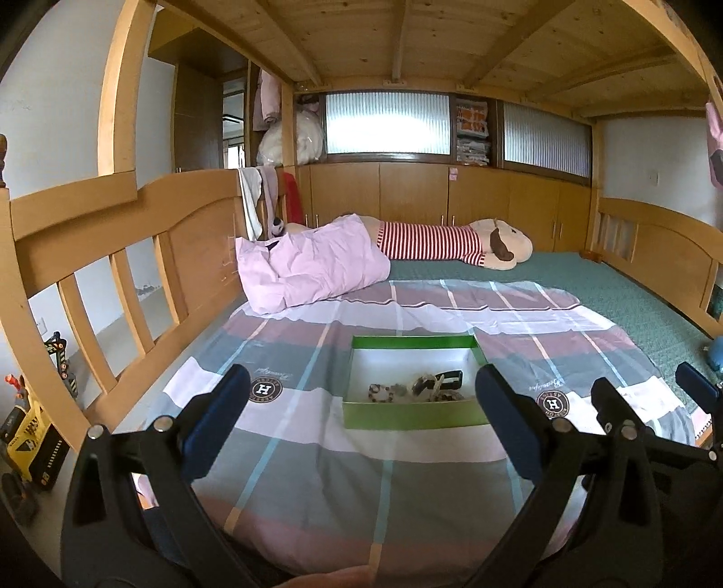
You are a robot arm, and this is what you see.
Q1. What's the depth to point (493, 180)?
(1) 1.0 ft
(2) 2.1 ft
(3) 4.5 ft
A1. 3

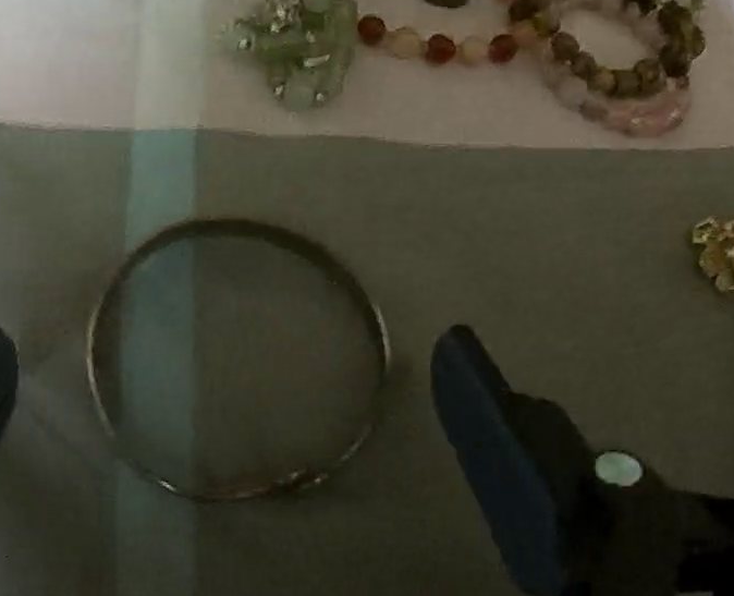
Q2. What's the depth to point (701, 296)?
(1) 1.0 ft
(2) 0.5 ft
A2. 2

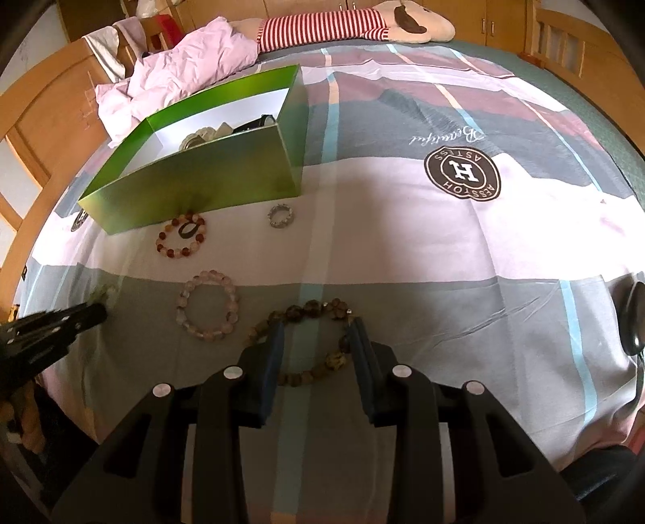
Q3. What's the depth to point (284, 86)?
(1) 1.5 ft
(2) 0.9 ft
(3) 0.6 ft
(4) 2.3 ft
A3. 2

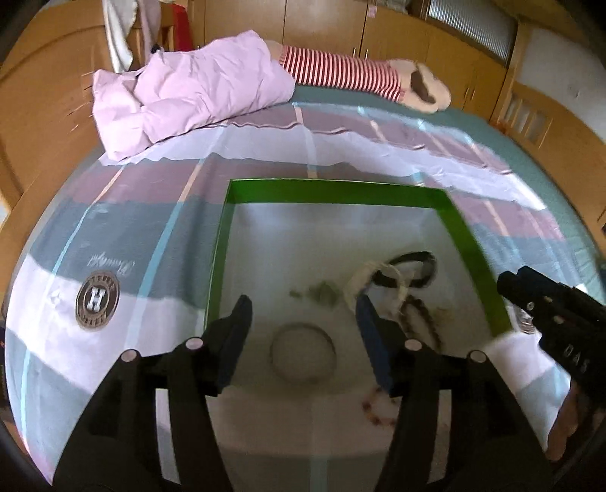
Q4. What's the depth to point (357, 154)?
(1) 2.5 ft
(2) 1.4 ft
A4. 2

